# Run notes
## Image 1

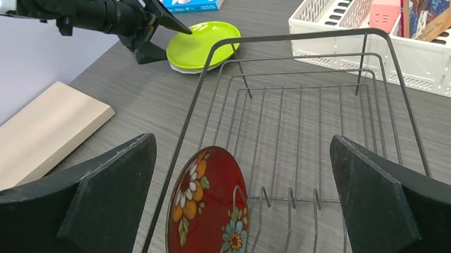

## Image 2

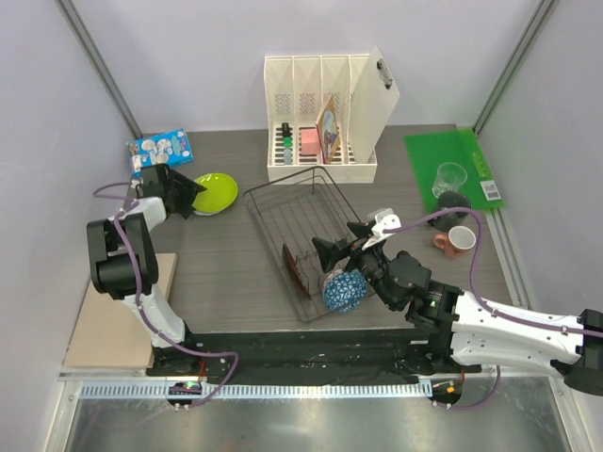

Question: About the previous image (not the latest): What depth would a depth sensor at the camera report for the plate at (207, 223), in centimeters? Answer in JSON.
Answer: {"answer_cm": 31.5}

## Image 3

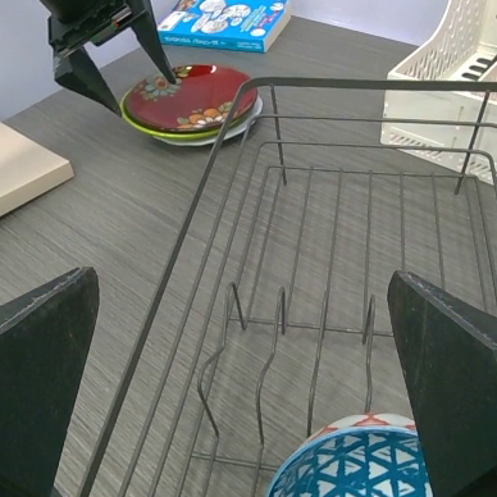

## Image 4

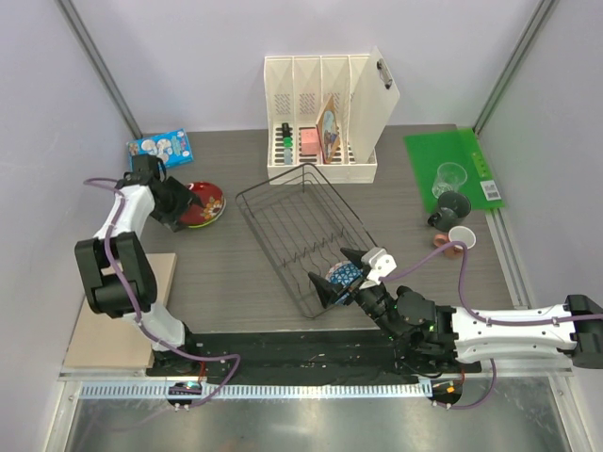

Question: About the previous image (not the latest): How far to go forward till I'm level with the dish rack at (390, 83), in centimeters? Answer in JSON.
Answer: {"answer_cm": 30.7}

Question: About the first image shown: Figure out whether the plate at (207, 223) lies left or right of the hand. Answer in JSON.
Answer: {"answer": "left"}

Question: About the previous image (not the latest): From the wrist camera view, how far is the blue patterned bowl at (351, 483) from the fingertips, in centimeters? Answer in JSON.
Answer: {"answer_cm": 19.0}

